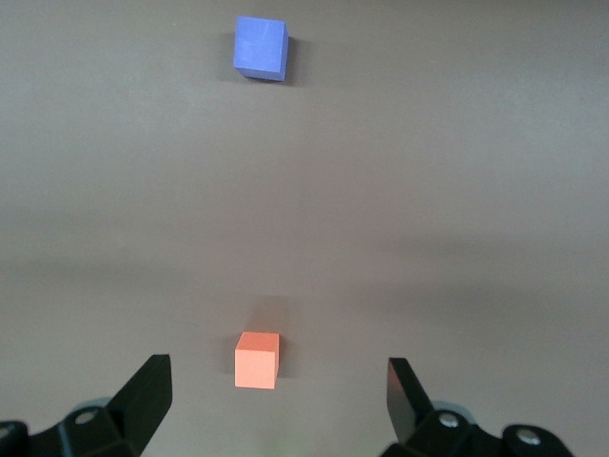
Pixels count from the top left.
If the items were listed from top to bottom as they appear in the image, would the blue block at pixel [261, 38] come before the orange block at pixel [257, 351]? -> yes
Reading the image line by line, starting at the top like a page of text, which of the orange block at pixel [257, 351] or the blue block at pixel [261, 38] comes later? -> the orange block
